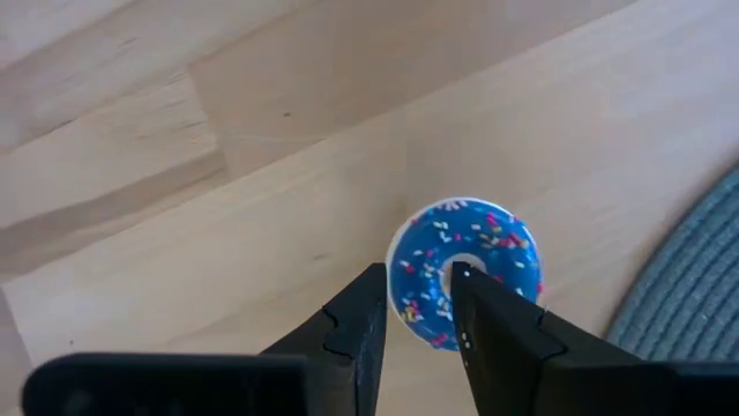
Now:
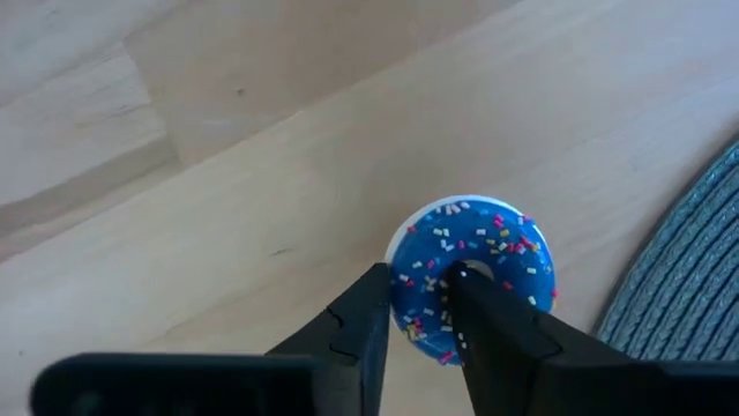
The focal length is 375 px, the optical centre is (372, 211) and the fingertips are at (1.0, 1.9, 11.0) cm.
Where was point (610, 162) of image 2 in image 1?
[615, 189]
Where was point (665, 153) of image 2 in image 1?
[667, 182]
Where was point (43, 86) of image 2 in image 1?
[111, 104]
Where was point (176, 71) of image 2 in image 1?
[230, 94]
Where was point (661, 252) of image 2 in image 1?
[663, 272]
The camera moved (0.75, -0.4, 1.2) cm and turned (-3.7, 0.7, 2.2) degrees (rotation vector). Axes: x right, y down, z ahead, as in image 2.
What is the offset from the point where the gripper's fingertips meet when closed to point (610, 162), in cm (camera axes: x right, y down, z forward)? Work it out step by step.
Same point in image 1: (615, 189)
Lens distortion: small
Without the rotation = (615, 189) rotated by (3.7, -0.7, -2.2) degrees = (609, 156)
Shift in y = 156 - 162 = -6 px, too small to triangulate
Estimated depth ≈ 11.1 cm
Right of the camera = (x - centre x) · depth / focal length = (610 - 372) · 11.1 / 375 = 7.0 cm
Down from the camera = (y - centre y) · depth / focal length = (162 - 211) · 11.1 / 375 = -1.5 cm
From the fingertips = (right, down, depth) - fingertips = (7.0, -1.5, 11.1) - (1.0, 1.9, 11.0) = (6.0, -3.4, 0.1) cm
Is that point where the fingertips would close? no
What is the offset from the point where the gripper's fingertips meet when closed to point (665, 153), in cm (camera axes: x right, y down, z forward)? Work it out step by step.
Same point in image 1: (667, 182)
Lens distortion: small
Without the rotation = (667, 182) rotated by (3.7, -0.7, -2.2) degrees = (660, 147)
Shift in y = 147 - 153 = -6 px, too small to triangulate
Estimated depth ≈ 11.0 cm
Right of the camera = (x - centre x) · depth / focal length = (665 - 372) · 11.0 / 375 = 8.6 cm
Down from the camera = (y - centre y) · depth / focal length = (153 - 211) · 11.0 / 375 = -1.7 cm
From the fingertips = (right, down, depth) - fingertips = (8.6, -1.7, 11.0) - (1.0, 1.9, 11.0) = (7.6, -3.6, 0.0) cm
Is that point where the fingertips would close? no
